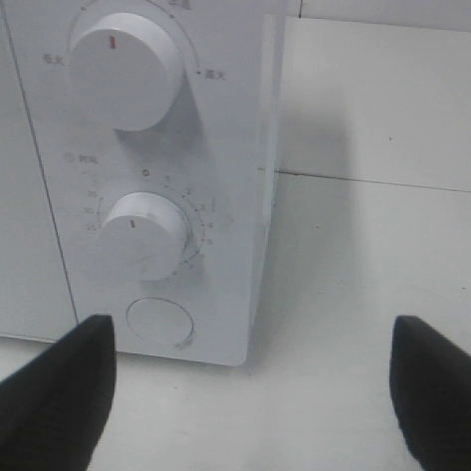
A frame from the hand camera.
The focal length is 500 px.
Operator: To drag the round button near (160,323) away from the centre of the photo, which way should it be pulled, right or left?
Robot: Left.
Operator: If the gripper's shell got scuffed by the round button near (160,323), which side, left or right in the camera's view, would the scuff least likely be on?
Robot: Right.
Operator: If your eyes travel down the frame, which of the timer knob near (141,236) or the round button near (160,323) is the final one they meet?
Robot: The round button.
